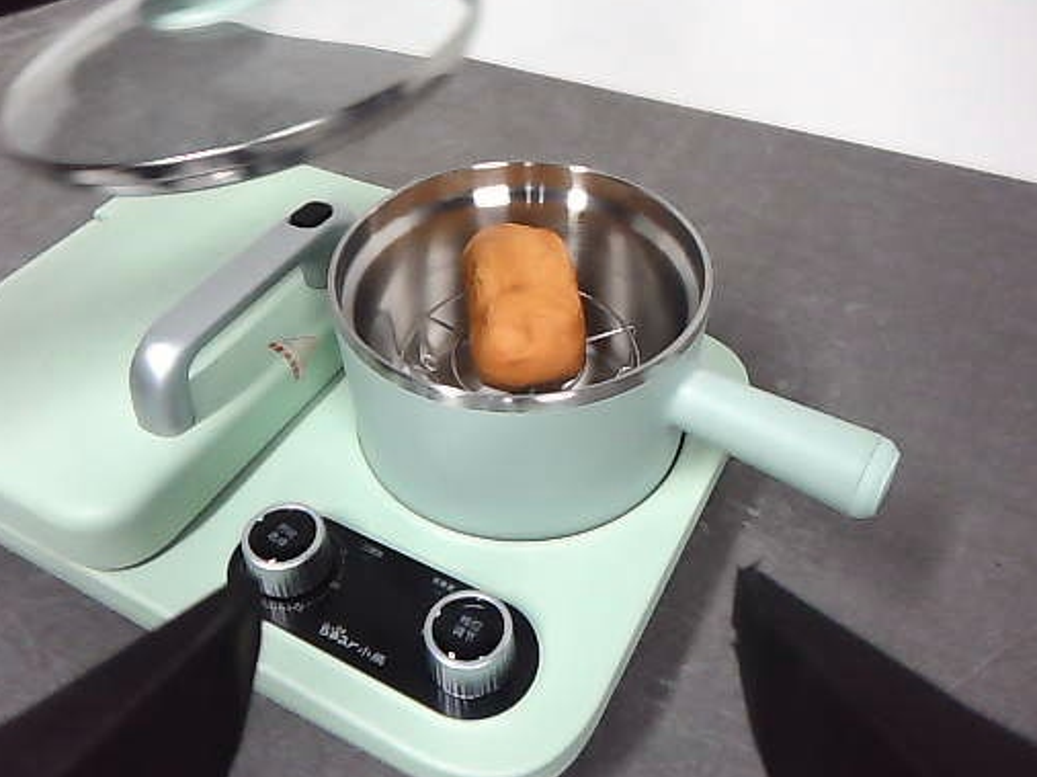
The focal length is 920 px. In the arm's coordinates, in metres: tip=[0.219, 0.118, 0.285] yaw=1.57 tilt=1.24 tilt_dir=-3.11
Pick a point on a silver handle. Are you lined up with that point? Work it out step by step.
Silver handle: pixel (304, 240)
Where the gripper would land if lowered straight down: below the picture
Gap right in the picture ≈ -0.098 m
Gap up in the picture ≈ 0.287 m
Picture right, in the arm's axes = (cos(yaw), sin(yaw)) = (cos(1.57), sin(1.57)) = (0.001, 1.000)
Picture up, in the arm's axes = (-sin(yaw), cos(yaw)) = (-1.000, 0.001)
Move = gap right × picture right + gap up × picture up = -0.098 × (0.001, 1.000) + 0.287 × (-1.000, 0.001) = (-0.287, -0.098) m
Target = tip + move = (0.219, 0.118) + (-0.287, -0.098) = (-0.068, 0.020) m
Length of the move = √((-0.287)² + (-0.098)²) = 0.303 m
Lined up (within 0.02 m)? 0.303 ≥ 0.02, so no
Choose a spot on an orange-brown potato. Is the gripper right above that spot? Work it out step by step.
Orange-brown potato: pixel (523, 292)
Where the gripper would land if lowered straight down: below the picture
Gap right in the picture ≈ 0.001 m
Gap up in the picture ≈ 0.232 m
Picture right, in the arm's axes = (cos(yaw), sin(yaw)) = (cos(1.57), sin(1.57)) = (0.001, 1.000)
Picture up, in the arm's axes = (-sin(yaw), cos(yaw)) = (-1.000, 0.001)
Move = gap right × picture right + gap up × picture up = 0.001 × (0.001, 1.000) + 0.232 × (-1.000, 0.001) = (-0.232, 0.001) m
Target = tip + move = (0.219, 0.118) + (-0.232, 0.001) = (-0.013, 0.119) m
Length of the move = √((-0.232)² + 0.001²) = 0.232 m
Lined up (within 0.02 m)? 0.232 ≥ 0.02, so no
